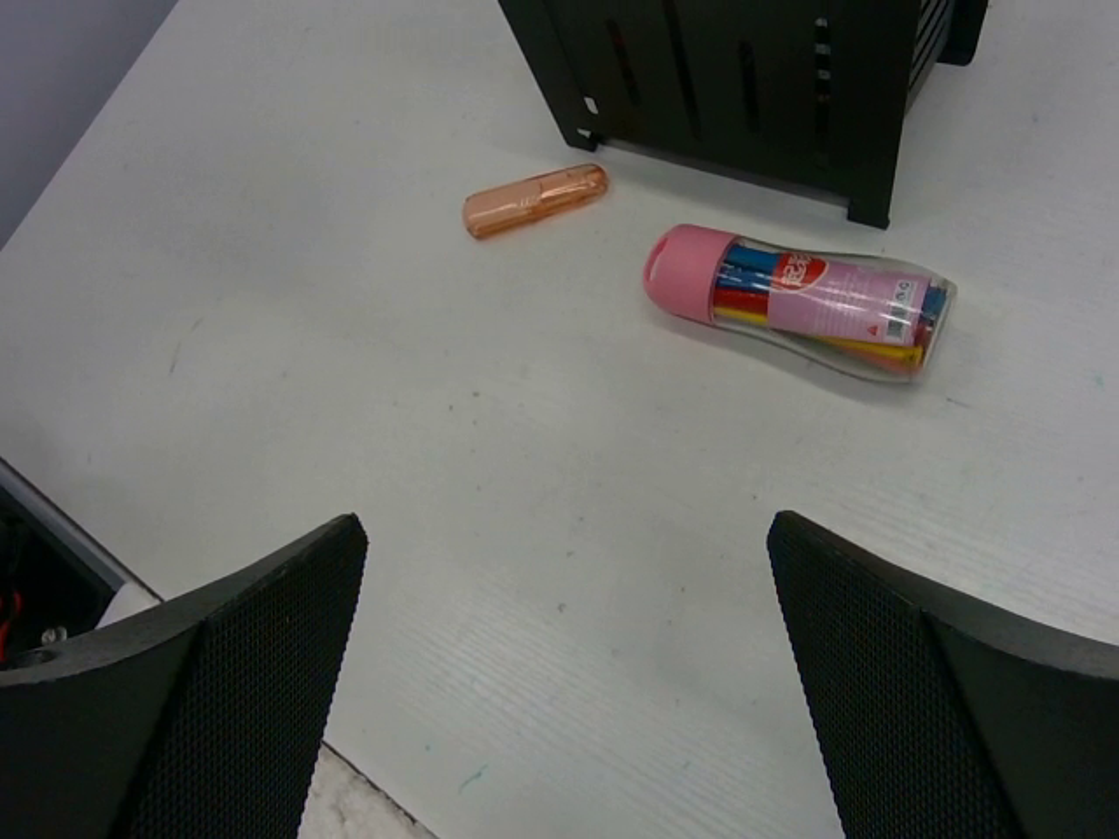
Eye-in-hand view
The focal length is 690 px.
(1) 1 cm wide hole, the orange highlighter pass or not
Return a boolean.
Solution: false
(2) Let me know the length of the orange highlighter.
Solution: 8.4 cm
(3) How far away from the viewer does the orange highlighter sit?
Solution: 38.3 cm
